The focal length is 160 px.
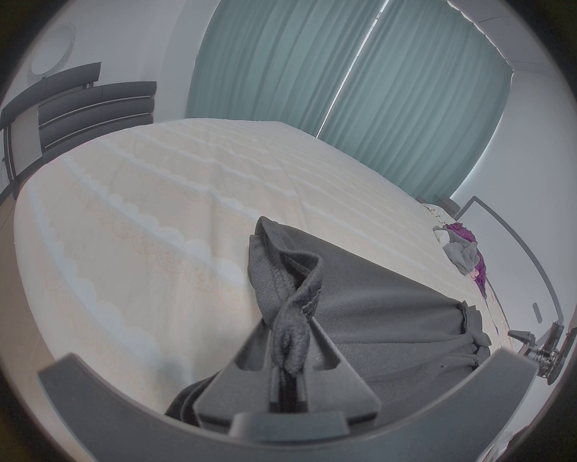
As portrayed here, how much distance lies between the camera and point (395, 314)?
5.13 inches

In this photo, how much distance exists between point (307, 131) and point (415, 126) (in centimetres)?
106.0

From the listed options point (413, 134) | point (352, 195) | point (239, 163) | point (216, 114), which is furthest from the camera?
point (216, 114)

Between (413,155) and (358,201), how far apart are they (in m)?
1.53

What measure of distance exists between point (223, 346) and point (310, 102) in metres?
1.70

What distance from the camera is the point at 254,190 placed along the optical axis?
0.21 meters

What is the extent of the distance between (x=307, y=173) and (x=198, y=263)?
30.6 cm

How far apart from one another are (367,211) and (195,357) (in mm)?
375

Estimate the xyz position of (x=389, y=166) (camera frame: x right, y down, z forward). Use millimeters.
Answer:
(1024, -658, 1334)

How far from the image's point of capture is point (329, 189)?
32.3cm

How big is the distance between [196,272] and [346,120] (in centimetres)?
163.3

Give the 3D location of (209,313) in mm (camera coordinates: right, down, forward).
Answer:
(-51, 53, 88)

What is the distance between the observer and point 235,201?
17.6 cm

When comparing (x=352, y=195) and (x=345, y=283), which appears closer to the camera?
(x=345, y=283)

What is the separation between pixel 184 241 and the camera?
0.11 metres

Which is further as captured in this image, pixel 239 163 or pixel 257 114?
pixel 257 114

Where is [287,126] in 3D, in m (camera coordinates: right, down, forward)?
(-0.003, -0.808, 1.060)

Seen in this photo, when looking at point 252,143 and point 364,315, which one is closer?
point 364,315

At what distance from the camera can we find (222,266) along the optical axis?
0.12 m

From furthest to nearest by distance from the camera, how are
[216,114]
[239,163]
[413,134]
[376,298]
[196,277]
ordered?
[216,114], [413,134], [239,163], [376,298], [196,277]

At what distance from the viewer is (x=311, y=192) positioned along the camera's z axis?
0.27 meters

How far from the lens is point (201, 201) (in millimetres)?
153

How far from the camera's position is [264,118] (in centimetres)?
137.1
